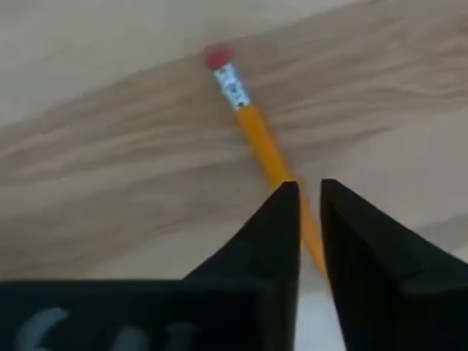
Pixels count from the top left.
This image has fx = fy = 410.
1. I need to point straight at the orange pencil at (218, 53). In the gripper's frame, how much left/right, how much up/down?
left by 2.7 cm / up by 3.1 cm
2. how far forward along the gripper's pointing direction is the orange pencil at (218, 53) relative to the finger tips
4.0 cm
